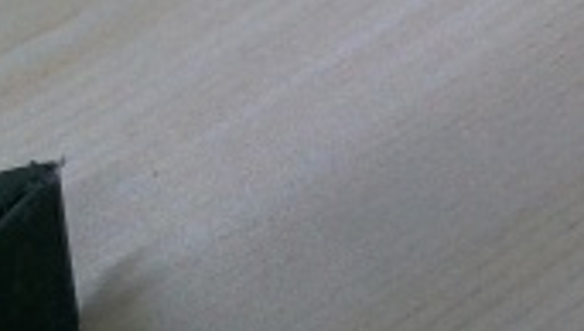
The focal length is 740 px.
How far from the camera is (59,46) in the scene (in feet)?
0.40

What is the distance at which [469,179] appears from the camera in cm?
10.3

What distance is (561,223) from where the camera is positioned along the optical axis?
0.10 meters

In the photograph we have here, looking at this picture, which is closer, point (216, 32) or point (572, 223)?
point (572, 223)

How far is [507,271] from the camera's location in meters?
0.10

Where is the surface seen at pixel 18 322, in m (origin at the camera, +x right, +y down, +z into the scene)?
(-0.028, 0.016, 0.078)

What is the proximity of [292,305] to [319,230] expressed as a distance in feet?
0.04

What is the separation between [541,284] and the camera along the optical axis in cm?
9.5

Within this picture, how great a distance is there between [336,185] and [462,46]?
30 mm

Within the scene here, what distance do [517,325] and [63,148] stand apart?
69 mm

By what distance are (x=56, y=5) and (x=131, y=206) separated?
0.129ft

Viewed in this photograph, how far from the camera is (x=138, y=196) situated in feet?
0.35

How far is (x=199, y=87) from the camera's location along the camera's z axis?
0.375 feet

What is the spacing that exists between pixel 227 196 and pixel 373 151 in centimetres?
2.2

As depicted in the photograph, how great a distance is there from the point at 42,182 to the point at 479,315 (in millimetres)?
55

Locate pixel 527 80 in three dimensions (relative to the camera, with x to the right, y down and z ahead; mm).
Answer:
(36, -13, 109)

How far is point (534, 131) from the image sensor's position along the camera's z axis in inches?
4.13

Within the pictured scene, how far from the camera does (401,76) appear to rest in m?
0.11

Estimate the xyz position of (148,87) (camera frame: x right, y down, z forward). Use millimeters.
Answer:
(-22, -12, 115)
